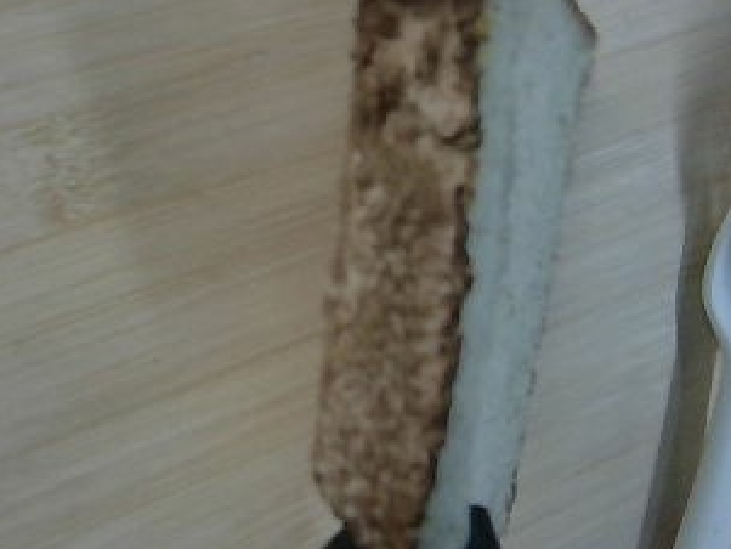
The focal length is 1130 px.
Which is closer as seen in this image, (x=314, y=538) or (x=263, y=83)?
(x=263, y=83)

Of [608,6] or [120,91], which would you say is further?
[608,6]

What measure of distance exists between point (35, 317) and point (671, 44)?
150mm

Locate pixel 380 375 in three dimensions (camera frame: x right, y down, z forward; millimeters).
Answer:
(2, 12, 142)

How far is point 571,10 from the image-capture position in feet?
0.473

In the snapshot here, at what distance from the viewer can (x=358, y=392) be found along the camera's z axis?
0.473ft

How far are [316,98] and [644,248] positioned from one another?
89 millimetres

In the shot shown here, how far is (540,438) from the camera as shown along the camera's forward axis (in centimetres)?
26.4

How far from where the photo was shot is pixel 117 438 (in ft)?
0.733

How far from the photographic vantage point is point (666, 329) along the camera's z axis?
272 millimetres

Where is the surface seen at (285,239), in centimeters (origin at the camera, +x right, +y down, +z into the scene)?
(-1.6, -0.7, 22.8)

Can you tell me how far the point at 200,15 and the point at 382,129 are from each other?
86 mm

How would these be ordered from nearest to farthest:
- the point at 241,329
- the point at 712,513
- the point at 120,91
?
the point at 120,91, the point at 241,329, the point at 712,513

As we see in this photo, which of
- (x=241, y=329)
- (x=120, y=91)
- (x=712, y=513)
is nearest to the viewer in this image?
(x=120, y=91)

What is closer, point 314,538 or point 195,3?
point 195,3

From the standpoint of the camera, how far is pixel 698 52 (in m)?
0.257

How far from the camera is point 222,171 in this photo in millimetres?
218

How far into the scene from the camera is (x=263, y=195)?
223 mm

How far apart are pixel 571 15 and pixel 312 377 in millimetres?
115

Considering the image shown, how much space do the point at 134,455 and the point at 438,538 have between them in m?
0.099

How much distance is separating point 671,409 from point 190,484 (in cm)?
11.9

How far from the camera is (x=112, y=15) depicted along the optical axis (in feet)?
0.659

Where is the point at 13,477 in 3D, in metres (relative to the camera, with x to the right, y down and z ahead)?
(-0.067, 0.038, 0.217)
